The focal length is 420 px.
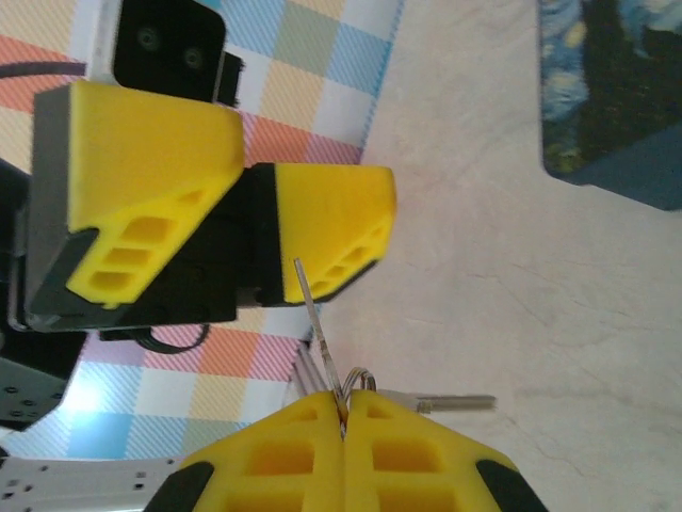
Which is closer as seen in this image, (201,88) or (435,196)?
(201,88)

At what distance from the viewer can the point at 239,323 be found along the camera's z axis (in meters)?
0.716

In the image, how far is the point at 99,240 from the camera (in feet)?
0.296

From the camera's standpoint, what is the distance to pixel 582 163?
17.2cm

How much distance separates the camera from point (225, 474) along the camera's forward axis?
0.060m

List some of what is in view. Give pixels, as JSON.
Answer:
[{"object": "key", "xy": [426, 403]}]

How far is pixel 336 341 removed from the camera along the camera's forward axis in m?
0.590

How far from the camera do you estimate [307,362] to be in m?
0.687

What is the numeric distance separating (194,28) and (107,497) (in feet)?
1.281

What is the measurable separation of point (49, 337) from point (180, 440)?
1.935 feet

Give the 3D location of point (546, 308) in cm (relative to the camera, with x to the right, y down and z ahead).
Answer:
(13.4, 3.3, 26.6)

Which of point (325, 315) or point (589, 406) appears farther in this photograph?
point (325, 315)

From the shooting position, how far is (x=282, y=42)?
63.3 centimetres

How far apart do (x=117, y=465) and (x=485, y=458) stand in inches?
16.97

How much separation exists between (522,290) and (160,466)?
1.186 feet

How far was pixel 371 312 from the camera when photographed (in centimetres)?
50.4

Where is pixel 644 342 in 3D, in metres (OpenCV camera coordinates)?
(0.154, 0.043, 0.207)

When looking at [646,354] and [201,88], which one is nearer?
[201,88]
